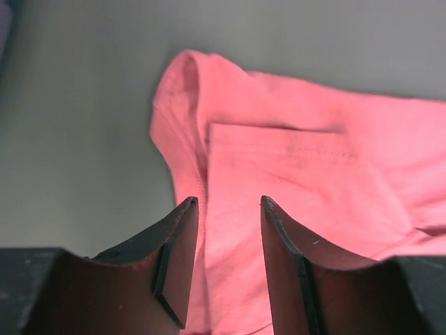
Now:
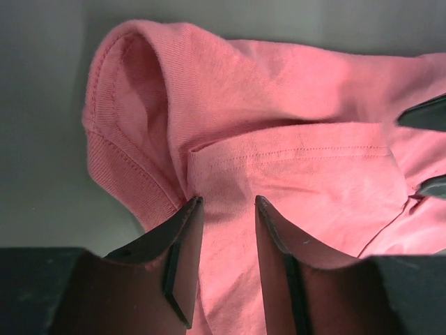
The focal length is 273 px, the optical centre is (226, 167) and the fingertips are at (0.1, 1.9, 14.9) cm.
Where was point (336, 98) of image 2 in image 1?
[323, 117]
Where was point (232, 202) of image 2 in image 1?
[237, 176]
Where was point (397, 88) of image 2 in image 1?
[373, 117]
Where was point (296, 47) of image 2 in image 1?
[290, 77]
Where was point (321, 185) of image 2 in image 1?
[311, 182]
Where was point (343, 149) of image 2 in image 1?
[327, 154]
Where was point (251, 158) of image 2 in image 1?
[252, 147]
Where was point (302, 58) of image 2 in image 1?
[293, 85]
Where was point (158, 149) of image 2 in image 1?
[192, 130]
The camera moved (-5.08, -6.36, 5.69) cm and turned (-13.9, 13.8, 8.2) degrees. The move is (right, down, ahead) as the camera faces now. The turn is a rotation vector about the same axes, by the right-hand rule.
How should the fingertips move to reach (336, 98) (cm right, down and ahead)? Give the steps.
In image 1: (323, 117)
Lens distortion: small
Without the rotation = (323, 117) rotated by (13.9, -13.8, -8.2) degrees = (245, 39)
Parallax in x = 245 − 336 = -91 px
Pixels from centre = 245 − 226 = 19 px
Depth = (focal length × move right − pixels from centre × move ahead) / parallax = (273 × (-5.08) − 19 × 5.69) / (-91) = (-1386.84 − 108.11) / (-91) = -1494.95 / (-91) = 16.4 cm
Right of the camera = (x − centre x) × depth / focal length = (336 − 226) × 16.4 / 273 = 6.6 cm
Down from the camera = (y − centre y) × depth / focal length = (98 − 167) × 16.4 / 273 = -4.1 cm
From the fingertips = (right, down, depth) − fingertips = (6.6, -4.1, 16.4) − (0.1, 1.9, 14.9) = (6.5, -6.0, 1.5) cm
If I closed now, would that point be between the fingertips? no
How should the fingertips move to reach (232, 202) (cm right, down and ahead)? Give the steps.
In image 1: (237, 176)
Lens distortion: small
Without the rotation = (237, 176) rotated by (13.9, -13.8, -8.2) degrees = (166, 111)
Parallax in y = 111 − 202 = -91 px
Pixels from centre = 111 − 167 = -56 px
Depth = (focal length × move down − pixels from centre × move ahead) / parallax = (273 × (-6.36) − (-56) × 5.69) / (-91) = (-1736.28 − (-318.64)) / (-91) = -1417.64 / (-91) = 15.6 cm
Right of the camera = (x − centre x) × depth / focal length = (232 − 226) × 15.6 / 273 = 0.3 cm
Down from the camera = (y − centre y) × depth / focal length = (202 − 167) × 15.6 / 273 = 2.0 cm
From the fingertips = (right, down, depth) − fingertips = (0.3, 2.0, 15.6) − (0.1, 1.9, 14.9) = (0.2, 0.1, 0.7) cm
If I closed now, would that point be between the fingertips? yes
